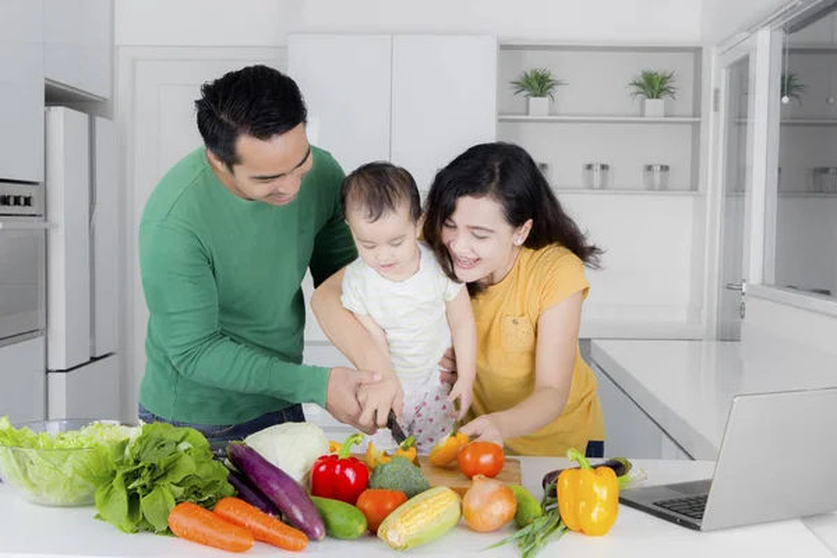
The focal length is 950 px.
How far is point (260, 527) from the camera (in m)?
1.277
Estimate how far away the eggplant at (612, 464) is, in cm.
154.1
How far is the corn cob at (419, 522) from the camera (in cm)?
126.0
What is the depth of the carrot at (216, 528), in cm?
125.8
